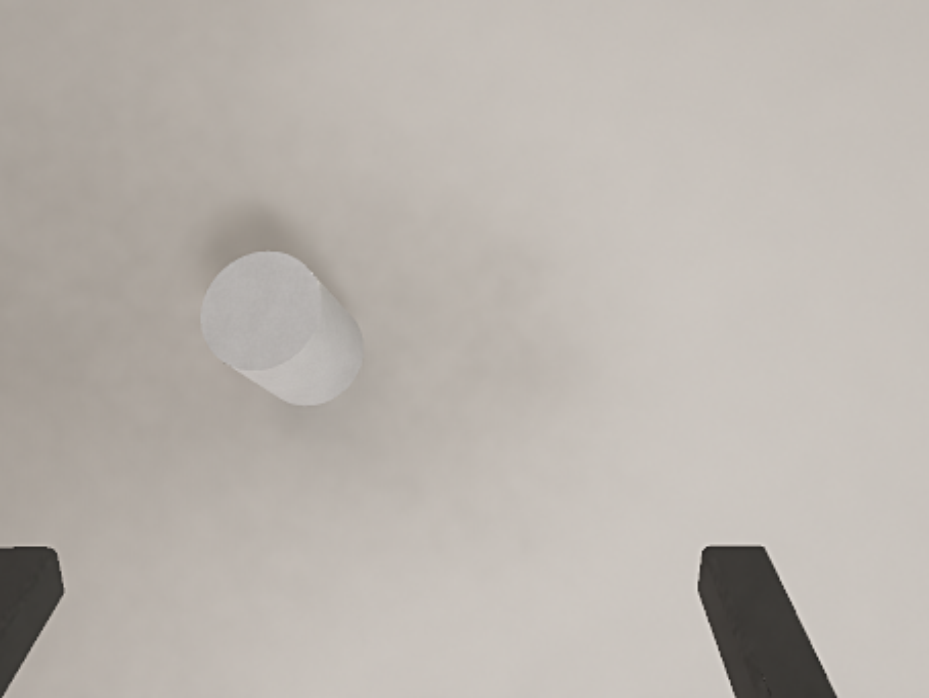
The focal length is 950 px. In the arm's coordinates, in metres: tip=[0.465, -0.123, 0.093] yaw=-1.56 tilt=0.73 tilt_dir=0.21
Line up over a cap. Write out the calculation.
Cap: pixel (281, 328)
Spot straight below the gripper: (473, 590)
Error right in the image ≈ -0.033 m
Error up in the image ≈ 0.049 m
Image right, in the arm's axes = (cos(yaw), sin(yaw)) = (cos(-1.56), sin(-1.56)) = (0.011, -1.000)
Image up, in the arm's axes = (-sin(yaw), cos(yaw)) = (1.000, 0.011)
Move = error right · image right + error up · image up = -0.033 · (0.011, -1.000) + 0.049 · (1.000, 0.011) = (0.049, 0.034) m
Goal = tip + move = (0.465, -0.123) + (0.049, 0.034) = (0.514, -0.089) m
Length of the move = √(0.049² + 0.034²) = 0.060 m
Lined up before moving (within 0.02 m)? 0.060 ≥ 0.02, so no
